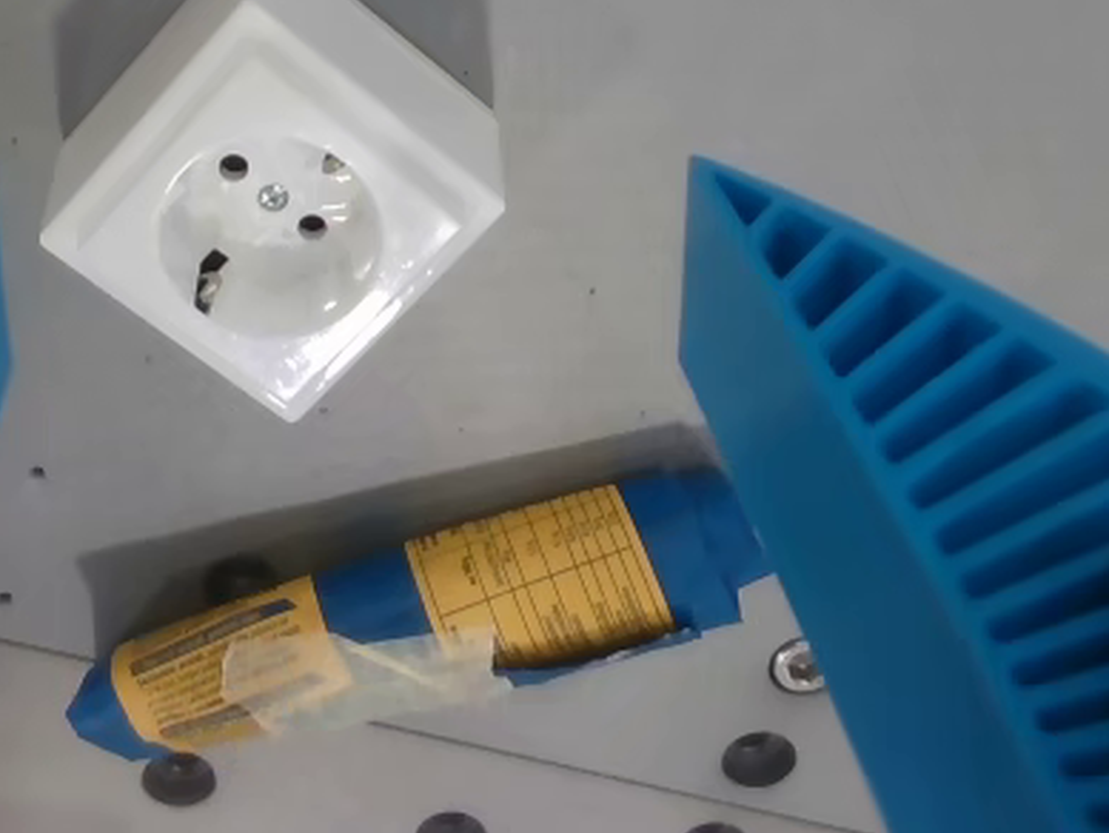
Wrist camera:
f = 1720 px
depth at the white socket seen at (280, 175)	12.6 in
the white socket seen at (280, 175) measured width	2.8 in
